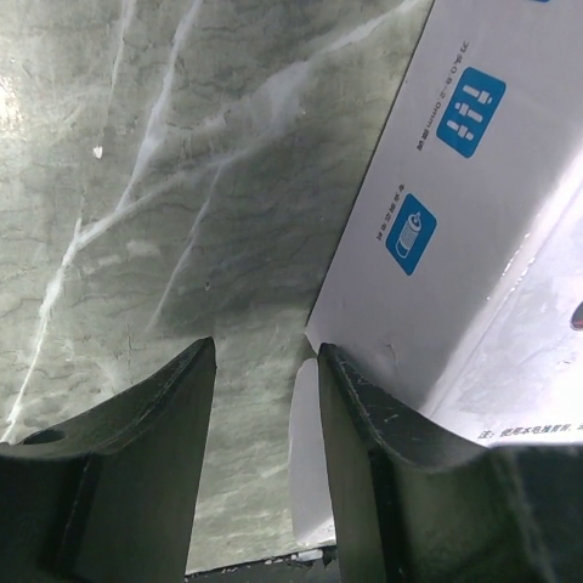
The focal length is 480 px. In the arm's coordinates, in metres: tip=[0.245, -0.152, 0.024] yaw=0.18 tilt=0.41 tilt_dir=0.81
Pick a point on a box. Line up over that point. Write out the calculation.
Box: pixel (499, 288)
Going straight down, the gripper lands at: (253, 319)
Error right in the image ≈ 0.034 m
Error up in the image ≈ 0.050 m
Image right, in the arm's axes = (cos(yaw), sin(yaw)) = (cos(0.18), sin(0.18)) = (0.984, 0.179)
Image up, in the arm's axes = (-sin(yaw), cos(yaw)) = (-0.179, 0.984)
Move = error right · image right + error up · image up = 0.034 · (0.984, 0.179) + 0.050 · (-0.179, 0.984) = (0.025, 0.055) m
Goal = tip + move = (0.245, -0.152) + (0.025, 0.055) = (0.270, -0.097) m
Length of the move = √(0.025² + 0.055²) = 0.060 m
Lined up before moving (within 0.02 m)? 0.060 ≥ 0.02, so no
